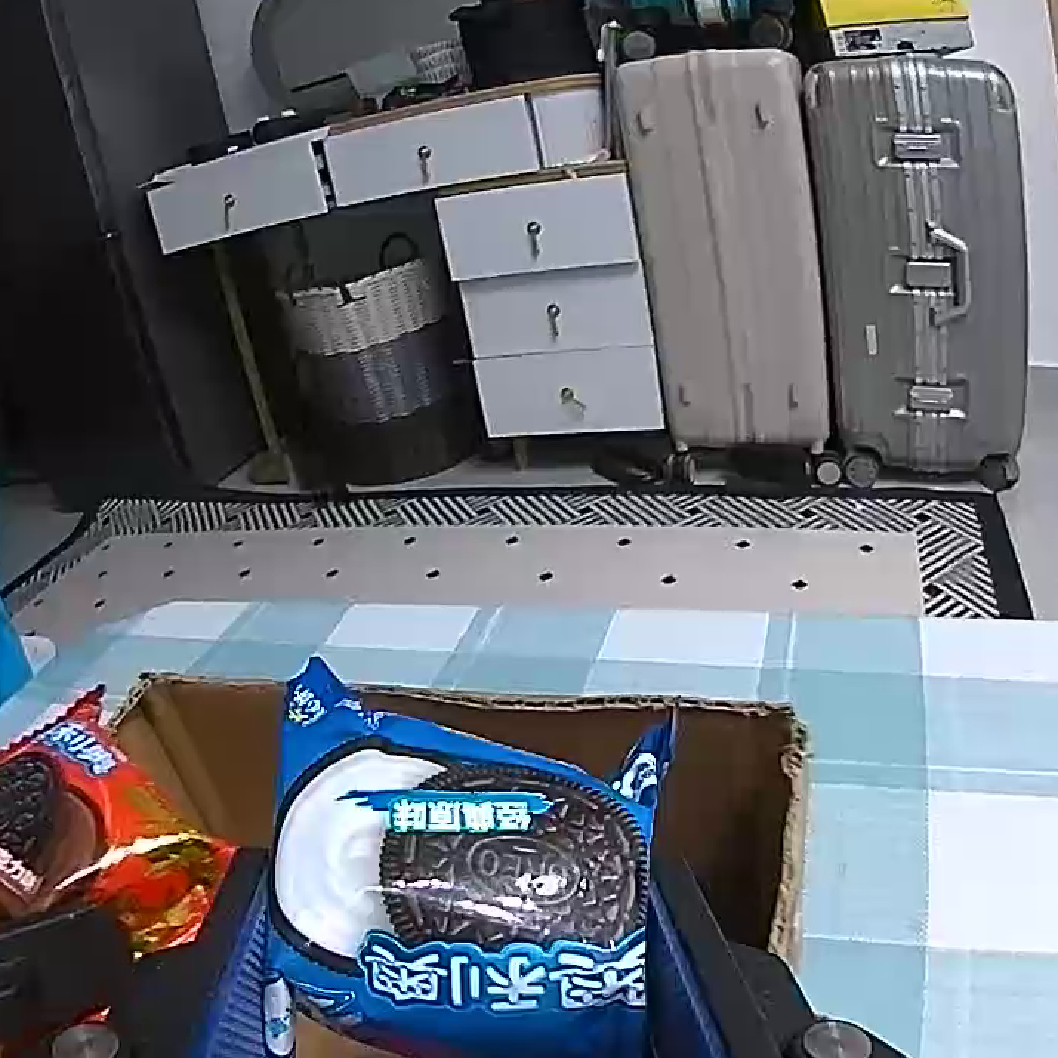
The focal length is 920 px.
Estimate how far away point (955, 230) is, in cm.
155.0
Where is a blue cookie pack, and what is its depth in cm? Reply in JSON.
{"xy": [459, 906], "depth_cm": 10.5}
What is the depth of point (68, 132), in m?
2.04
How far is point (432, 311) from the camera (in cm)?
221.3
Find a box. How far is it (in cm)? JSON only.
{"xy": [730, 813], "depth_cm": 24.5}
